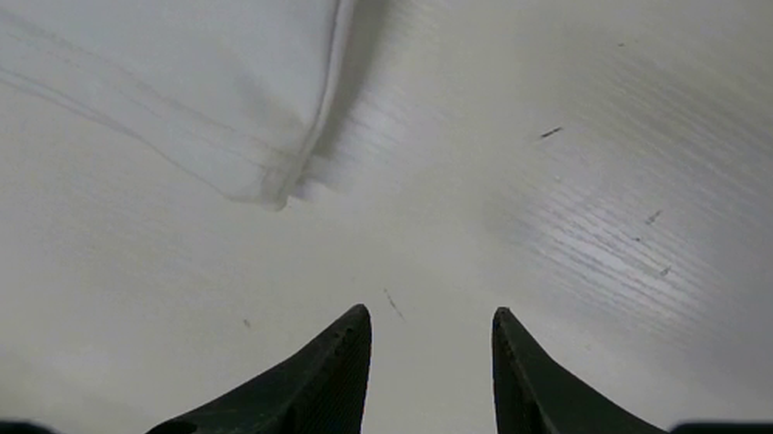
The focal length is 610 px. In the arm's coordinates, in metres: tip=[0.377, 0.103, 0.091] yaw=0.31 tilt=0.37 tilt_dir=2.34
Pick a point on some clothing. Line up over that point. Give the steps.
Clothing: pixel (146, 13)
Going straight down, the gripper lands at: (476, 185)
Offset right in the image: about -0.112 m
Offset up in the image: about 0.056 m
Image right, in the arm's axes = (cos(yaw), sin(yaw)) = (cos(0.31), sin(0.31)) = (0.952, 0.305)
Image up, in the arm's axes = (-sin(yaw), cos(yaw)) = (-0.305, 0.952)
Move = offset right * image right + offset up * image up = -0.112 * (0.952, 0.305) + 0.056 * (-0.305, 0.952) = (-0.124, 0.019) m
New position = tip + move = (0.377, 0.103) + (-0.124, 0.019) = (0.253, 0.122) m
Length of the move = sqrt((-0.124)^2 + 0.019^2) = 0.125 m
Already lined up (within 0.02 m)? 0.125 >= 0.02, so no
